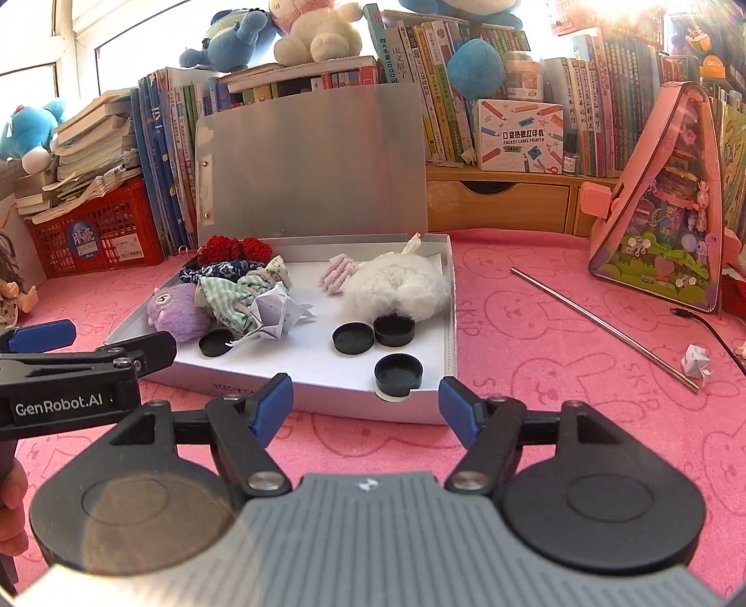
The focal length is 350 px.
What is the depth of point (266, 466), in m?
0.06
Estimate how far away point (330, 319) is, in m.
0.31
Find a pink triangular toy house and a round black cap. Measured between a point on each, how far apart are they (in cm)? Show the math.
Pink triangular toy house: pixel (659, 232), depth ≈ 27.3 cm
Round black cap: pixel (353, 338), depth ≈ 27.9 cm
Gap across the image ≈ 34.1 cm
Depth gap = 27.9 - 27.3 = 0.6 cm
Total distance = √(gap across the image² + depth gap²) = √(34.1² + 0.6²) = 34.1 cm
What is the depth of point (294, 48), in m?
0.39
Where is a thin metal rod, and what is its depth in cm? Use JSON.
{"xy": [615, 331], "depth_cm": 25.4}
